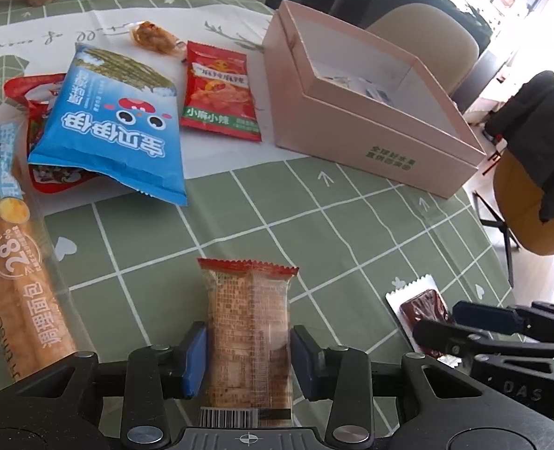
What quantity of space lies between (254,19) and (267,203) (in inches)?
13.27

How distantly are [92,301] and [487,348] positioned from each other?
198mm

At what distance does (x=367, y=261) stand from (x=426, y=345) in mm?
74

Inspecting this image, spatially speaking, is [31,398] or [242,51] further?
[242,51]

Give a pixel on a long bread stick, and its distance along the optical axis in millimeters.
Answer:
(13, 268), 111 millimeters

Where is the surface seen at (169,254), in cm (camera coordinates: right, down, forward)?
(-5.8, 1.6, 18.3)

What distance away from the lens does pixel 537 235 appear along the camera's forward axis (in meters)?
1.358

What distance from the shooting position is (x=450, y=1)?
152.2 centimetres

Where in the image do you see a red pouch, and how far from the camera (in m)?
(32, 95), 0.183 m

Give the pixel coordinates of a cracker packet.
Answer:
(250, 338)

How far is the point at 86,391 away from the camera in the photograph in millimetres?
65

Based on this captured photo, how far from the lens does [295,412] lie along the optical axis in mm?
158

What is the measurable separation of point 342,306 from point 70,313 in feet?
0.505

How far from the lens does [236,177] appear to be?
9.30 inches

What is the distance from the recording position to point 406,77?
42.0cm

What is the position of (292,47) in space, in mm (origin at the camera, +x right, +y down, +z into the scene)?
(16, -155, 279)

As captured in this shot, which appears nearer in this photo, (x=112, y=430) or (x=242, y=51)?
(x=112, y=430)

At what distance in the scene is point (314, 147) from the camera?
10.95 inches

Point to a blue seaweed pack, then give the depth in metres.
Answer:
[116,128], 0.181 metres

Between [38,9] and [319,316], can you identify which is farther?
[38,9]

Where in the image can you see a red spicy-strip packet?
[221,91]

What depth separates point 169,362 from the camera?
0.296ft
